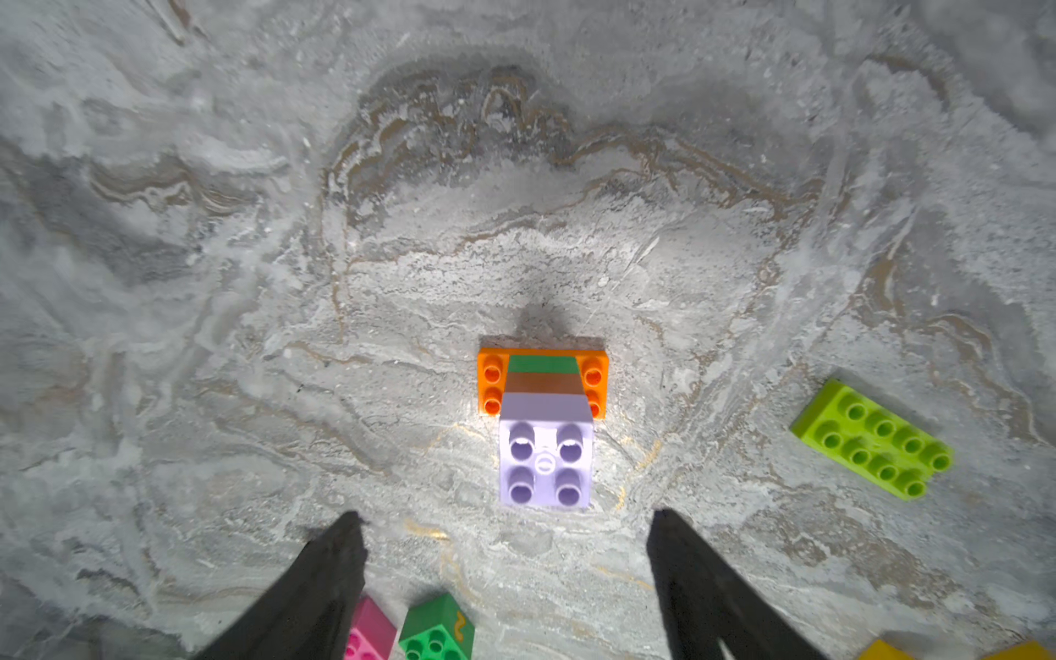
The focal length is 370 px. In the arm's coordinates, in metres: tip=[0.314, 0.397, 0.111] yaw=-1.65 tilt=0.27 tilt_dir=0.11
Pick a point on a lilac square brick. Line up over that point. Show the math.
Lilac square brick: at (545, 458)
Going straight down, the gripper lands at: (518, 469)
Error right in the picture ≈ 0.009 m
Error up in the picture ≈ 0.003 m
Picture right, in the arm's axes = (cos(yaw), sin(yaw)) = (cos(-1.65), sin(-1.65)) = (-0.079, -0.997)
Picture up, in the arm's axes = (-sin(yaw), cos(yaw)) = (0.997, -0.079)
Move = error right * picture right + error up * picture up = 0.009 * (-0.079, -0.997) + 0.003 * (0.997, -0.079) = (0.002, -0.009) m
Goal = tip + move = (0.314, 0.397) + (0.002, -0.009) = (0.316, 0.388) m
Length of the move = sqrt(0.002^2 + (-0.009)^2) = 0.009 m
Lined up to begin with (within 0.02 m)? 0.009 < 0.02, so yes
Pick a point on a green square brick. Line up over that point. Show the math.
Green square brick: at (542, 364)
Going straight down, the gripper lands at: (518, 469)
Error right in the picture ≈ 0.009 m
Error up in the picture ≈ 0.018 m
Picture right, in the arm's axes = (cos(yaw), sin(yaw)) = (cos(-1.65), sin(-1.65)) = (-0.079, -0.997)
Picture up, in the arm's axes = (-sin(yaw), cos(yaw)) = (0.997, -0.079)
Move = error right * picture right + error up * picture up = 0.009 * (-0.079, -0.997) + 0.018 * (0.997, -0.079) = (0.017, -0.010) m
Goal = tip + move = (0.314, 0.397) + (0.017, -0.010) = (0.331, 0.387) m
Length of the move = sqrt(0.017^2 + (-0.010)^2) = 0.01972 m
Lined up to begin with (within 0.02 m)? 0.01972 < 0.02, so yes
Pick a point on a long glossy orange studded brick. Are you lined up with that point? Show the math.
Long glossy orange studded brick: at (490, 377)
Going straight down, the gripper lands at: (518, 469)
Error right in the picture ≈ -0.016 m
Error up in the picture ≈ 0.009 m
Picture right, in the arm's axes = (cos(yaw), sin(yaw)) = (cos(-1.65), sin(-1.65)) = (-0.079, -0.997)
Picture up, in the arm's axes = (-sin(yaw), cos(yaw)) = (0.997, -0.079)
Move = error right * picture right + error up * picture up = -0.016 * (-0.079, -0.997) + 0.009 * (0.997, -0.079) = (0.010, 0.015) m
Goal = tip + move = (0.314, 0.397) + (0.010, 0.015) = (0.324, 0.412) m
Length of the move = sqrt(0.010^2 + 0.015^2) = 0.018 m
Lined up (within 0.02 m)? 0.018 < 0.02, so yes
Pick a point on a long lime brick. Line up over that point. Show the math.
Long lime brick: at (872, 441)
Going straight down, the gripper lands at: (518, 469)
Error right in the picture ≈ 0.169 m
Error up in the picture ≈ -0.018 m, after correcting for the viewing angle (in raw pixels, the point is above the landing spot)
Picture right, in the arm's axes = (cos(yaw), sin(yaw)) = (cos(-1.65), sin(-1.65)) = (-0.079, -0.997)
Picture up, in the arm's axes = (-sin(yaw), cos(yaw)) = (0.997, -0.079)
Move = error right * picture right + error up * picture up = 0.169 * (-0.079, -0.997) + (-0.018) * (0.997, -0.079) = (-0.031, -0.167) m
Goal = tip + move = (0.314, 0.397) + (-0.031, -0.167) = (0.283, 0.230) m
Length of the move = sqrt((-0.031)^2 + (-0.167)^2) = 0.170 m
Lined up to begin with (within 0.02 m)? 0.170 >= 0.02, so no
